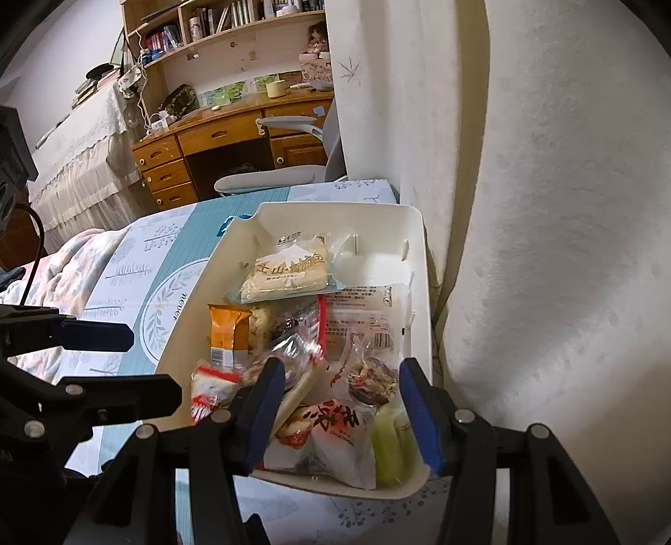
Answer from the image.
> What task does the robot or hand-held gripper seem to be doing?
It seems to be picking up or sorting packaged snacks in a white bin.
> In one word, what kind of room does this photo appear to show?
Bedroom
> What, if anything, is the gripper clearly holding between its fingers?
It doesn't appear to be holding anything, as its fingers are open.
> If you stretched a string from point 436,506 straight to the spot at pixel 391,448, how long would it be?
0.090 metres.
